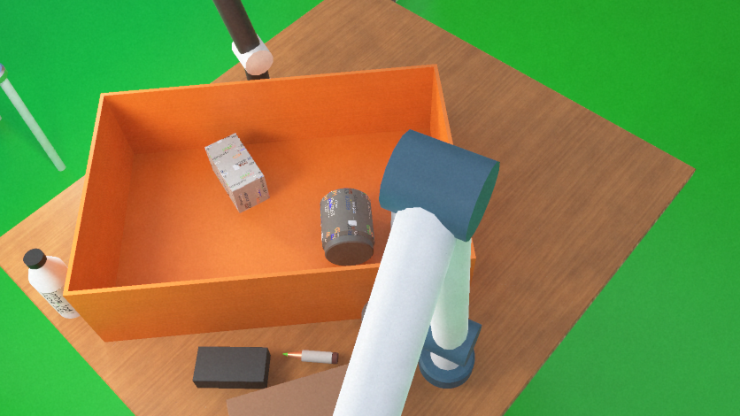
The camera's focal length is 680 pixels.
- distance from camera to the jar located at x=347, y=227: 1.1 metres.
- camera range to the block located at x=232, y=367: 1.0 metres.
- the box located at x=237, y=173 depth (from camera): 1.2 metres.
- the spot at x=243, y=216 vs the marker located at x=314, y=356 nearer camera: The marker located at x=314, y=356.
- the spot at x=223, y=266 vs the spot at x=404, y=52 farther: The spot at x=404, y=52.
